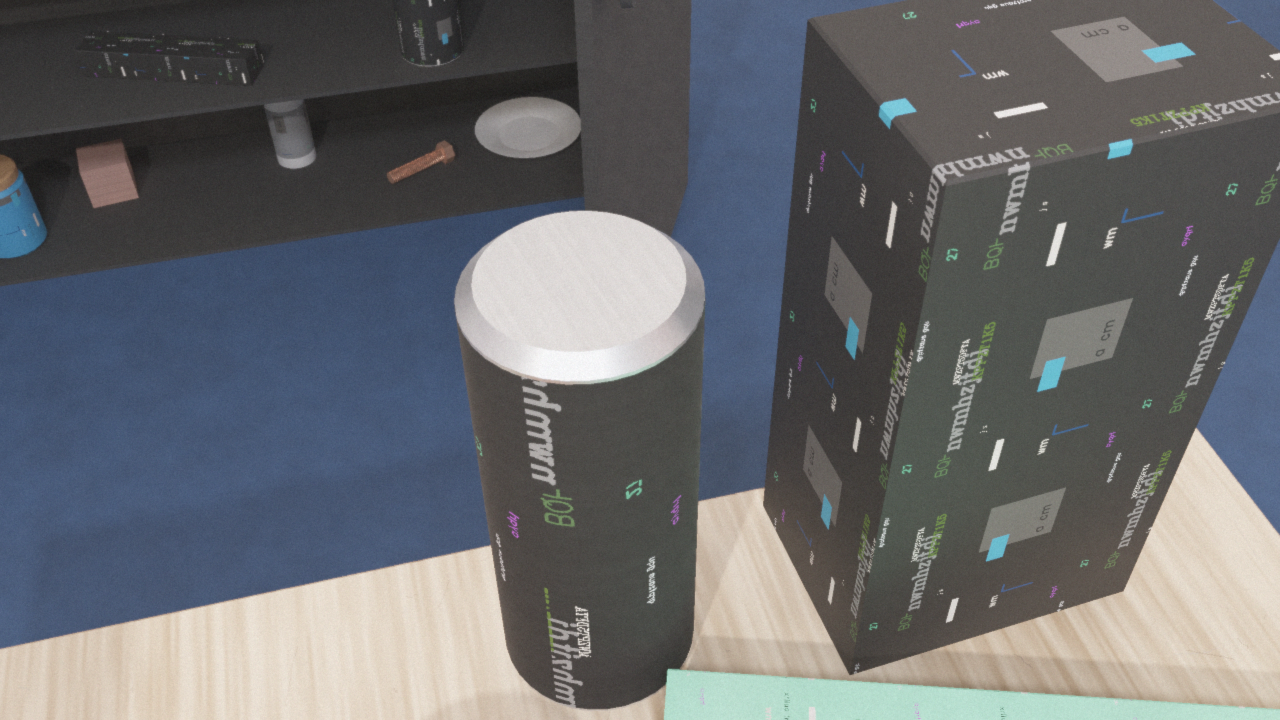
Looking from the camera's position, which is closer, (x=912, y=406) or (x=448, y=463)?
(x=912, y=406)

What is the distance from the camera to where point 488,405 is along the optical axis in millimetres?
267

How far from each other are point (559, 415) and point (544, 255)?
3.7cm

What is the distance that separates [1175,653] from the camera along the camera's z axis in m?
0.35

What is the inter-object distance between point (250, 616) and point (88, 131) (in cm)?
149.1

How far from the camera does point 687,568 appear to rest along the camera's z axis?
0.32 m

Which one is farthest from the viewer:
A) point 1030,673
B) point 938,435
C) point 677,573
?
point 1030,673

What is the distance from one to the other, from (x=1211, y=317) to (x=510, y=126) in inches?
58.91

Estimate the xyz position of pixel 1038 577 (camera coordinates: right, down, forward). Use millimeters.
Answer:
(109, 59, 345)

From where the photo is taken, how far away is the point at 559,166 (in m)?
1.66

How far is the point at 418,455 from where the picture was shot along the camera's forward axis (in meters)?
1.31

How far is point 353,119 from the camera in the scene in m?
1.74

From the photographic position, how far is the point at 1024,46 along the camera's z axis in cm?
26.4

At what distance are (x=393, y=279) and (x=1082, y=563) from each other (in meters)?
1.25

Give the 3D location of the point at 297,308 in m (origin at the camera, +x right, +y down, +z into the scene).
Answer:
(-0.399, -0.060, 1.477)

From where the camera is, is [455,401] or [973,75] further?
[455,401]

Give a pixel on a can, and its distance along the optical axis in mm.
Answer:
(588, 448), 264 mm

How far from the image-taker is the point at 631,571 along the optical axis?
11.71 inches
